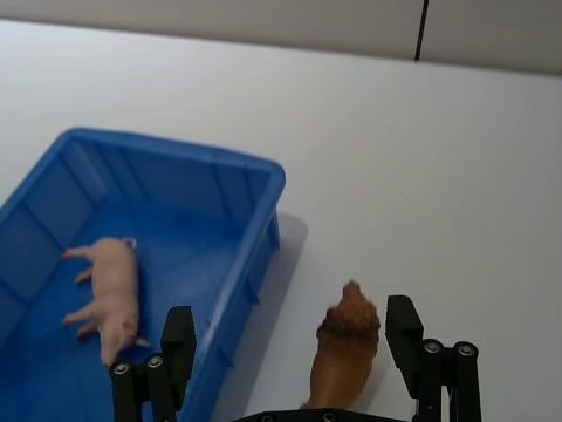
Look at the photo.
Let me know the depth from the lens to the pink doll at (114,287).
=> I'd say 30.7 cm.
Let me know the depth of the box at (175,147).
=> I'd say 32.9 cm.
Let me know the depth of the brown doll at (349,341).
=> I'd say 24.4 cm.
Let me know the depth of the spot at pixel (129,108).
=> I'd say 46.8 cm.
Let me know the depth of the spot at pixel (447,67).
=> I'd say 45.4 cm.
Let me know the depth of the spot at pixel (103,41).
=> I'd say 54.4 cm.
